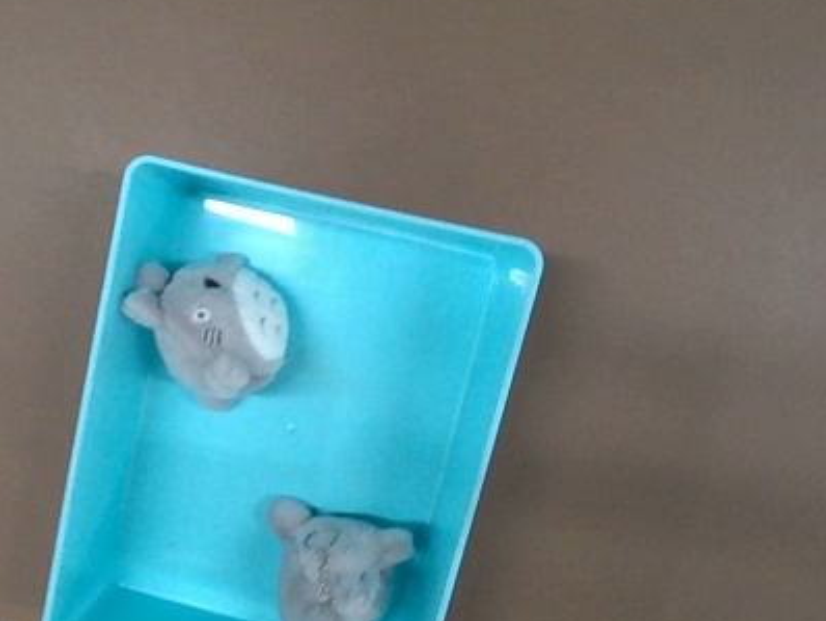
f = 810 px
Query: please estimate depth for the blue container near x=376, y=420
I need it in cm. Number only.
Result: 57.2
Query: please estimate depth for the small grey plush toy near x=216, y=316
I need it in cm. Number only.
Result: 49.1
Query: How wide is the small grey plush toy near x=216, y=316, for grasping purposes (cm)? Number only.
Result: 8.1
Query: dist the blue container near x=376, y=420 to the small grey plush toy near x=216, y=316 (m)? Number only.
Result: 0.148
